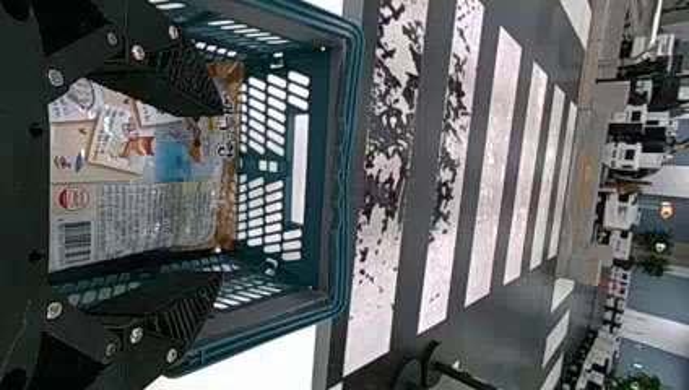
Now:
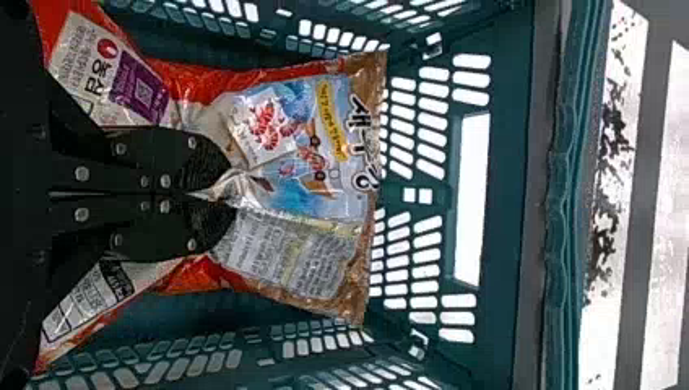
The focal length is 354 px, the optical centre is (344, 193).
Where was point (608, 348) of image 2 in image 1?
[439, 269]
